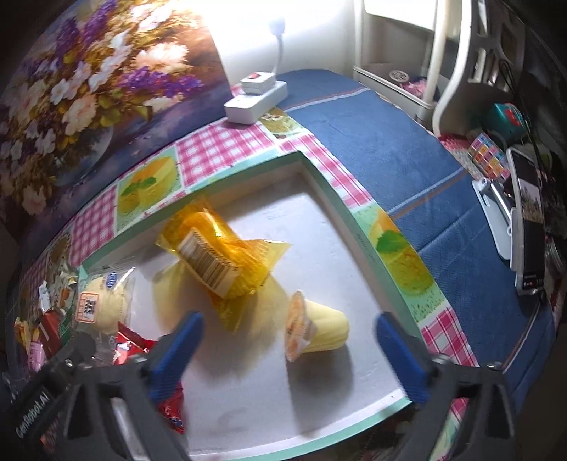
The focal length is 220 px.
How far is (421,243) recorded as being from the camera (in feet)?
0.581

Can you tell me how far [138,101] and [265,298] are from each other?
1.120 feet

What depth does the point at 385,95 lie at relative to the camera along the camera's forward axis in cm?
34.5

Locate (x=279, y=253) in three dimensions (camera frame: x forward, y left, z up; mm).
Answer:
(157, 6, -3)

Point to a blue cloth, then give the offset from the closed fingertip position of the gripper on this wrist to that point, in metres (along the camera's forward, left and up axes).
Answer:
(408, 170), offset (0.086, -0.141, 0.129)

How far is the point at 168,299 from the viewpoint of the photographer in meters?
0.177

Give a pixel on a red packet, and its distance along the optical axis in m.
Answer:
[174, 411], 0.121 m

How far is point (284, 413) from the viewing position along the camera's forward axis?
13.0cm

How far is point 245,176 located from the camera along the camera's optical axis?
0.199 m

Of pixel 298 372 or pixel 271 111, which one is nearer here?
pixel 298 372

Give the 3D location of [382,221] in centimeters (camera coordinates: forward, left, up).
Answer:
(19.1, -9.0, 2.7)

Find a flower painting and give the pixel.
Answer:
[89,89]

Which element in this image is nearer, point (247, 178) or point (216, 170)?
point (247, 178)

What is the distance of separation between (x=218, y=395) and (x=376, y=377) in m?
0.125

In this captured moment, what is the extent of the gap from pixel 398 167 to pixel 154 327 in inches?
12.21

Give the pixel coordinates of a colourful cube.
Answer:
[487,156]

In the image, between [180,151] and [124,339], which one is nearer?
[124,339]

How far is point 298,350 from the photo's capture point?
0.378 ft

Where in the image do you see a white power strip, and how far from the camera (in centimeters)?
(255,98), 26.2 centimeters

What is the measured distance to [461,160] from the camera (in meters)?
0.226

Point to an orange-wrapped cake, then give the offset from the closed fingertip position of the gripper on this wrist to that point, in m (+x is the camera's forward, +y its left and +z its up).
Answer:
(216, 262), offset (0.011, 0.048, 0.028)

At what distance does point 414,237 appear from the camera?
7.12 inches

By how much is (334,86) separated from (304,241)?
1.106ft
